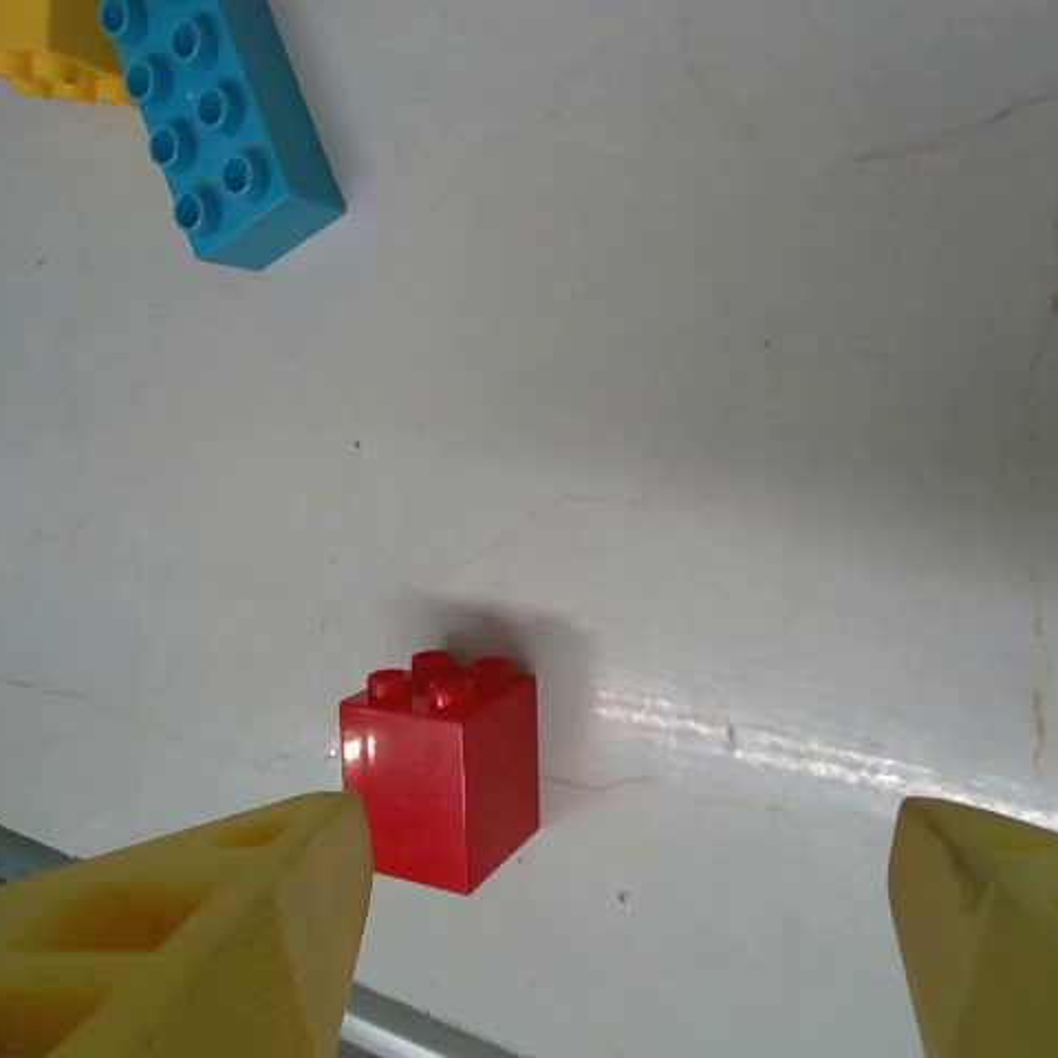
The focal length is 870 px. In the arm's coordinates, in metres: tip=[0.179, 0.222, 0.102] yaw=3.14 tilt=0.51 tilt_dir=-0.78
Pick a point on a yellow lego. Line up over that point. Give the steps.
Yellow lego: pixel (47, 45)
Going straight down, the gripper lands at: (796, 647)
Gap right in the image: about -0.163 m
Gap up in the image: about 0.130 m
Image right, in the arm's axes = (cos(yaw), sin(yaw)) = (cos(3.14), sin(3.14)) = (-1.000, 0.002)
Image up, in the arm's axes = (-sin(yaw), cos(yaw)) = (-0.002, -1.000)
Move = gap right * image right + gap up * image up = -0.163 * (-1.000, 0.002) + 0.130 * (-0.002, -1.000) = (0.163, -0.130) m
Goal = tip + move = (0.179, 0.222) + (0.163, -0.130) = (0.342, 0.092) m
Length of the move = sqrt(0.163^2 + (-0.130)^2) = 0.208 m
Lined up to begin with (within 0.02 m)? 0.208 >= 0.02, so no
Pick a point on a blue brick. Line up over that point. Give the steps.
Blue brick: pixel (210, 78)
Going straight down, the gripper lands at: (796, 647)
Gap right in the image: about -0.128 m
Gap up in the image: about 0.122 m
Image right, in the arm's axes = (cos(yaw), sin(yaw)) = (cos(3.14), sin(3.14)) = (-1.000, 0.002)
Image up, in the arm's axes = (-sin(yaw), cos(yaw)) = (-0.002, -1.000)
Move = gap right * image right + gap up * image up = -0.128 * (-1.000, 0.002) + 0.122 * (-0.002, -1.000) = (0.128, -0.122) m
Goal = tip + move = (0.179, 0.222) + (0.128, -0.122) = (0.307, 0.100) m
Length of the move = sqrt(0.128^2 + (-0.122)^2) = 0.177 m
Lined up to begin with (within 0.02 m)? 0.177 >= 0.02, so no
